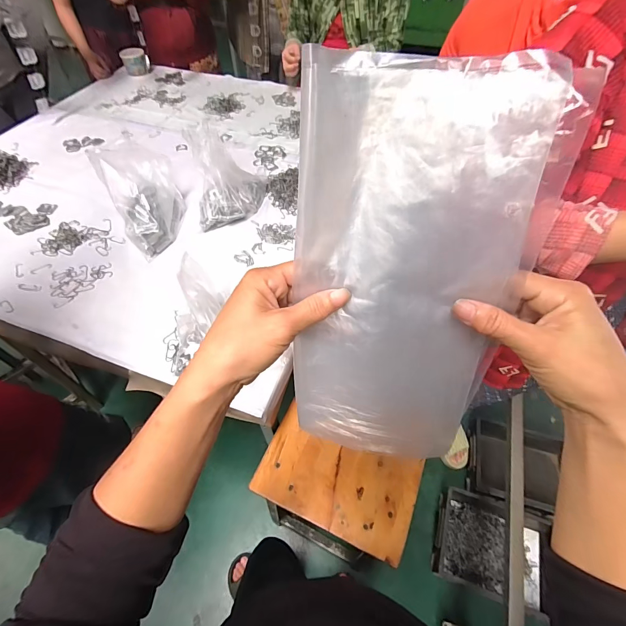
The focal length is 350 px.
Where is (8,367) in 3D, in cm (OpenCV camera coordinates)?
(-122.3, 21.9, 138.8)

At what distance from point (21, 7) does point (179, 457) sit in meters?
1.618

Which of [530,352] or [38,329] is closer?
[530,352]

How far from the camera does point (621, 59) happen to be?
0.341 m

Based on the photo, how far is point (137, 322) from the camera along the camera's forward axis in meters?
0.732

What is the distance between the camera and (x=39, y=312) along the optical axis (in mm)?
706

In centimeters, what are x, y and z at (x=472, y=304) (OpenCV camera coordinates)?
(10.8, -0.6, 23.3)

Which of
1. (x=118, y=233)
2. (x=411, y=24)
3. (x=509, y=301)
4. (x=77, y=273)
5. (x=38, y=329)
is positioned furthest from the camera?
(x=411, y=24)

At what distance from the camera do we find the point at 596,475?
0.217 meters

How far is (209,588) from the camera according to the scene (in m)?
1.037

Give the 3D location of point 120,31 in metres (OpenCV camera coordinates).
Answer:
(-0.834, -1.216, 1.498)

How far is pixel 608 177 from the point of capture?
0.395 m

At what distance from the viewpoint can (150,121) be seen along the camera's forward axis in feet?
3.781

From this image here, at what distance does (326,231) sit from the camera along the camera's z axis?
0.235 meters

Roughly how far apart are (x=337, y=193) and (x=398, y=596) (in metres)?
1.315

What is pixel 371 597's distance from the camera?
17.11 inches

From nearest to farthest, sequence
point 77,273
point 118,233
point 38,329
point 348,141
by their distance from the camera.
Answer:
point 348,141 → point 38,329 → point 77,273 → point 118,233

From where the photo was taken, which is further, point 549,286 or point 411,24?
point 411,24

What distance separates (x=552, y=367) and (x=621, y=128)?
0.341m

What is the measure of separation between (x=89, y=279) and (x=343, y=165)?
75.0 cm

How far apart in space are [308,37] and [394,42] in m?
0.328

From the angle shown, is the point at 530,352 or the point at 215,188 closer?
the point at 530,352

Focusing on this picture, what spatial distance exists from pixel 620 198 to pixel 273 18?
1579mm
